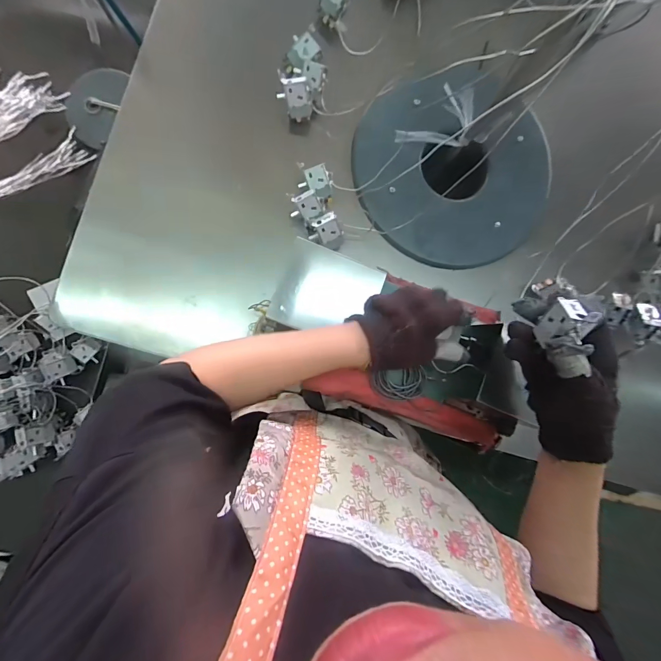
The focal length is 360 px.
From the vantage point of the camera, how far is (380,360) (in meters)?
0.38

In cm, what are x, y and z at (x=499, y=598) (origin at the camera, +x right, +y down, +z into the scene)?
(12.1, 19.2, 25.6)

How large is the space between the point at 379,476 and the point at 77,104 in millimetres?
830

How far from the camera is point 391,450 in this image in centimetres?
39.2

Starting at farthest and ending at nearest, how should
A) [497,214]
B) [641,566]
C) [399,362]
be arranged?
[641,566]
[497,214]
[399,362]

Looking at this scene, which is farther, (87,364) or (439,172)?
(87,364)

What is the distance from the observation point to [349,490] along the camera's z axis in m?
0.27

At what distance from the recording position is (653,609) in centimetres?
122.8

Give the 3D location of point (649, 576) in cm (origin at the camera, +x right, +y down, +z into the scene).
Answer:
(105.8, 81.7, 118.9)

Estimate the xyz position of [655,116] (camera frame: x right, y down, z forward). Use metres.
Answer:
(0.389, -0.257, 0.429)

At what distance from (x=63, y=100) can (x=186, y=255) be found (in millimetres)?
399

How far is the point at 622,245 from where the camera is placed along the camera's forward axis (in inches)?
21.09

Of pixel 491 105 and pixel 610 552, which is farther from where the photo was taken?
pixel 610 552

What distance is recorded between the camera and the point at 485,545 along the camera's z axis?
0.934 feet

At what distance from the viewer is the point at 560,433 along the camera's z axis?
0.39m

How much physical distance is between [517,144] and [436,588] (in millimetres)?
608

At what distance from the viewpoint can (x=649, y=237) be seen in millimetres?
617

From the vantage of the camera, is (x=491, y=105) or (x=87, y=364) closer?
(x=491, y=105)

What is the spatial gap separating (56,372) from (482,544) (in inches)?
27.07

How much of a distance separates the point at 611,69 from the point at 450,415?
0.56m

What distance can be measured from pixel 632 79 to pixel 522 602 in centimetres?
64.2

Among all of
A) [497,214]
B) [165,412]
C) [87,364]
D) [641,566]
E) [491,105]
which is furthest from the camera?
[641,566]

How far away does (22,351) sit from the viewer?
2.049 ft
